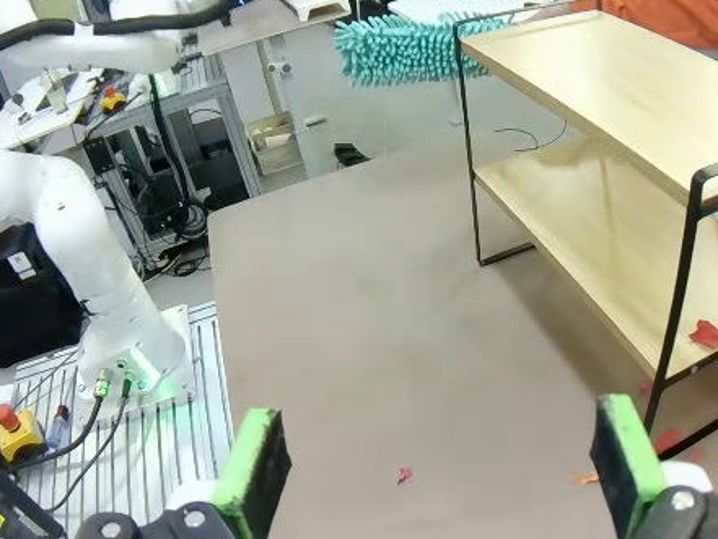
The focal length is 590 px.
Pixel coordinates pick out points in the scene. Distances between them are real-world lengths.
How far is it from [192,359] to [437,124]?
230.7cm

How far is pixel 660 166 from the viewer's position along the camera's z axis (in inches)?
14.49

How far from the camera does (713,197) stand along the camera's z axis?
1.073 feet

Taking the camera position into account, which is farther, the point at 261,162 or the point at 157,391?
the point at 261,162

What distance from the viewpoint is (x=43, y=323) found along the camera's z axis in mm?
2172

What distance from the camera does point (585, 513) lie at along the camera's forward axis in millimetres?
528

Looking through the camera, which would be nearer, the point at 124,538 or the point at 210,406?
the point at 124,538

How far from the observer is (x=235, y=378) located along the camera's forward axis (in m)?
0.777

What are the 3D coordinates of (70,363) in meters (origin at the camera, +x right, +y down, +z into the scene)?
(-0.569, 0.190, 1.061)

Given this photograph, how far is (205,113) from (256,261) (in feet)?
8.052

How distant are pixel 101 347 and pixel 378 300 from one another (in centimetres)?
48.0

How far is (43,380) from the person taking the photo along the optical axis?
104.3 cm

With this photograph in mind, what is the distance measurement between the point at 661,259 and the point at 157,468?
762 mm

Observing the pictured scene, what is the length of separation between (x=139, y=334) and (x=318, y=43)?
4.045m

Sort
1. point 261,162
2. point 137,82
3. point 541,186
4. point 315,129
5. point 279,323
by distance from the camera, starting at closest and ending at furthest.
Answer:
point 541,186 → point 279,323 → point 137,82 → point 261,162 → point 315,129

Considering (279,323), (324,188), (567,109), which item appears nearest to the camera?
(567,109)

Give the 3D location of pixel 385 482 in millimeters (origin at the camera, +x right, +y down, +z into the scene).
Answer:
(26, 232, 613)

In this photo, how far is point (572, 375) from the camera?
2.178ft

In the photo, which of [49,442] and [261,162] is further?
[261,162]

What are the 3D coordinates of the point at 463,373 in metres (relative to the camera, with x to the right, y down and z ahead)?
(0.126, 0.128, 0.705)

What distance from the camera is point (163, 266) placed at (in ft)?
8.223

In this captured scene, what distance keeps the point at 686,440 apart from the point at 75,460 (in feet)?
2.962

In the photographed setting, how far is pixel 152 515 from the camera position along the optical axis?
780mm
